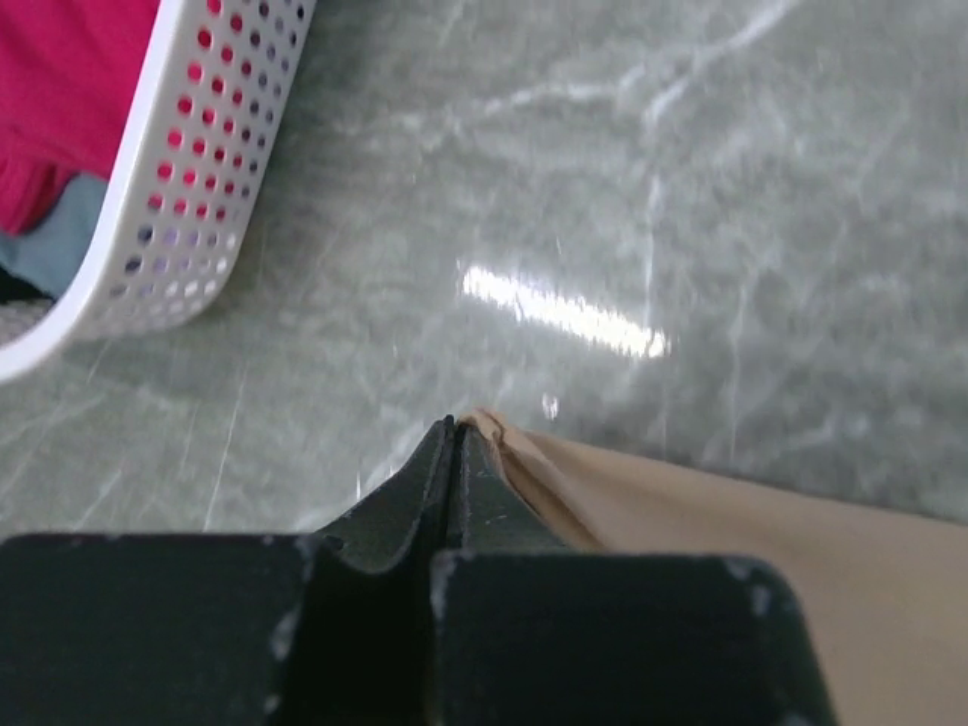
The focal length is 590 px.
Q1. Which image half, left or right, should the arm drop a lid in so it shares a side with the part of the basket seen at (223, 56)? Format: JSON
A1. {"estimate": "left"}

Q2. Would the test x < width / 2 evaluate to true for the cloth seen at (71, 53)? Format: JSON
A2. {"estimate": "yes"}

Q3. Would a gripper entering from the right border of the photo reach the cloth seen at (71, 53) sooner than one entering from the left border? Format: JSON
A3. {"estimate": "no"}

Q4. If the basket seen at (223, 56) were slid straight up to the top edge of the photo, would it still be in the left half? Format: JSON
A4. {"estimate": "yes"}

